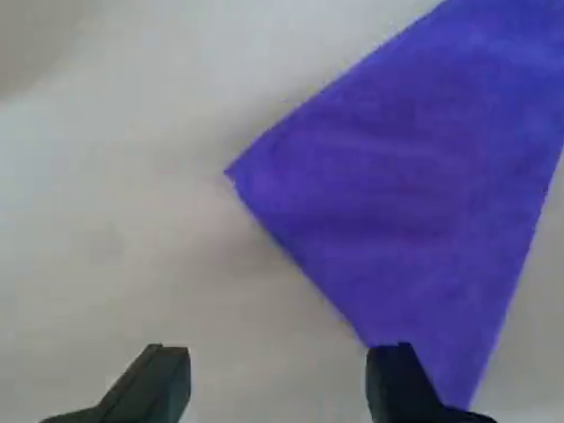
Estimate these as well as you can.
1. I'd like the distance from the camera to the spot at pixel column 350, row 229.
29.0 centimeters
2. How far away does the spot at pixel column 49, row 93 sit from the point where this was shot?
28.1 centimeters
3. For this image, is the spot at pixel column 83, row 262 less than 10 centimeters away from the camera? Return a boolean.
false
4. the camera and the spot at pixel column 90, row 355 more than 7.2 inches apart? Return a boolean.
true
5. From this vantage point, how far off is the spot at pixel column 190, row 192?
29.4 centimeters
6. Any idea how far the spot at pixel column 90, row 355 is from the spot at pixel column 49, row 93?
19.4 centimeters
